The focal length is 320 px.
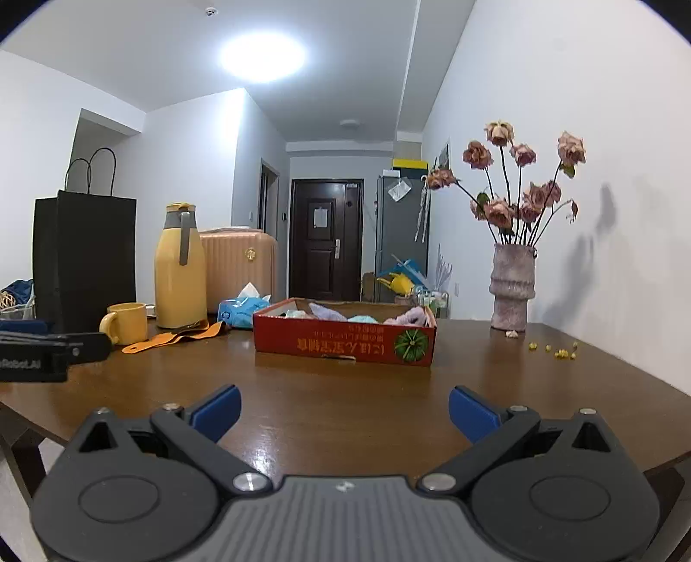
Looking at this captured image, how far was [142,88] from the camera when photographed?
2.251 meters

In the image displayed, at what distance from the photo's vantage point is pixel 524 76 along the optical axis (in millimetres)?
881

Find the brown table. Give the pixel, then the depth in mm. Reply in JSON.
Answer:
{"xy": [346, 398], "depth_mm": 418}

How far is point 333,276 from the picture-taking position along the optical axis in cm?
524.4

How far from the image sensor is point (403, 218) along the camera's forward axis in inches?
130.61

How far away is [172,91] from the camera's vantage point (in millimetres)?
2489

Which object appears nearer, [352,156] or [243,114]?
[243,114]

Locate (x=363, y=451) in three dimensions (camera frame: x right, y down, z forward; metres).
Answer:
(0.016, 0.136, 0.295)

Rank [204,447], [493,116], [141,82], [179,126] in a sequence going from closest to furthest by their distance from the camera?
[204,447], [493,116], [141,82], [179,126]

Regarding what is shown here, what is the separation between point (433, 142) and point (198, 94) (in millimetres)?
2632

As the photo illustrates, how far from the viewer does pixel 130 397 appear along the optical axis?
1.173 feet

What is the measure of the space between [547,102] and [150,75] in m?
3.341

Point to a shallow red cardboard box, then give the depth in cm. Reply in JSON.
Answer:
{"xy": [346, 344], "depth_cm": 55.9}

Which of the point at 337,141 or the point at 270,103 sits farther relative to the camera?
the point at 337,141

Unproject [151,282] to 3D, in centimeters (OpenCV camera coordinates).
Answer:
(-217.5, -33.1, 309.8)

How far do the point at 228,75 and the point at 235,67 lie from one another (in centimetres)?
19.2

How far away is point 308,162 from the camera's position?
491.3cm

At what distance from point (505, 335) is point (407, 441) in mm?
593

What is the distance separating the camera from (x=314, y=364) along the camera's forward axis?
53.9 cm
